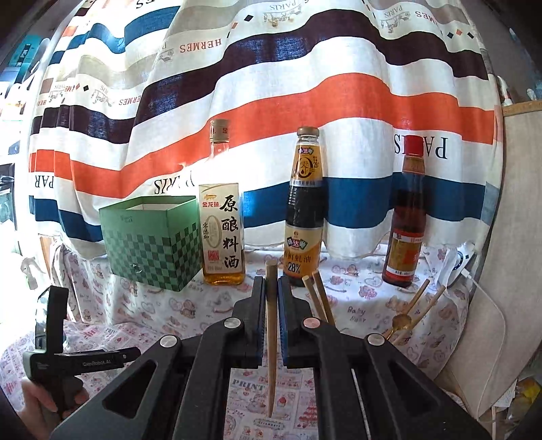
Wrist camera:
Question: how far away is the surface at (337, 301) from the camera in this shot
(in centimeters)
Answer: 28.9 centimeters.

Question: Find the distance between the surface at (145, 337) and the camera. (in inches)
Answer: 13.5 inches.

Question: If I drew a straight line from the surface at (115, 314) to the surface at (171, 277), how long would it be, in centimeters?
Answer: 27.0 centimeters.

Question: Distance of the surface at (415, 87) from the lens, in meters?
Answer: 0.226 meters.

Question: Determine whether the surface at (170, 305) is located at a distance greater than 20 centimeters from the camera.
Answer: Yes.

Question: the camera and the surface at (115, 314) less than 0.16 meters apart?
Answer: No.

